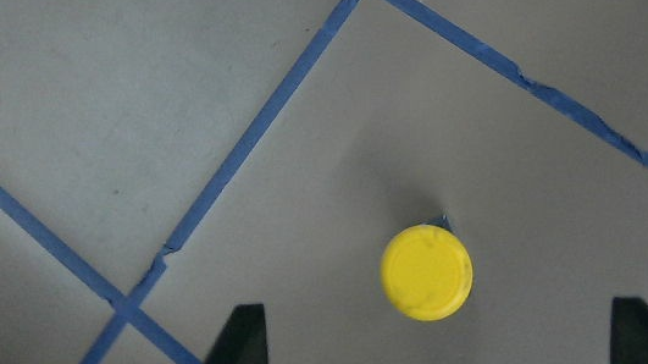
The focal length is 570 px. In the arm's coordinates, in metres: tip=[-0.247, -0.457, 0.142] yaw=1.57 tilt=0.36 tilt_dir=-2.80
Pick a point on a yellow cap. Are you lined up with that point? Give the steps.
Yellow cap: pixel (427, 263)
Where the gripper would land: (447, 291)
Error right in the picture ≈ -0.008 m
Error up in the picture ≈ 0.011 m
Picture right, in the arm's axes = (cos(yaw), sin(yaw)) = (cos(1.57), sin(1.57)) = (0.001, 1.000)
Picture up, in the arm's axes = (-sin(yaw), cos(yaw)) = (-1.000, 0.001)
Move = error right · picture right + error up · picture up = -0.008 · (0.001, 1.000) + 0.011 · (-1.000, 0.001) = (-0.011, -0.008) m
Target = tip + move = (-0.247, -0.457) + (-0.011, -0.008) = (-0.258, -0.465) m
Distance to move = √((-0.011)² + (-0.008)²) = 0.014 m
Lined up (within 0.02 m)? 0.014 < 0.02, so yes
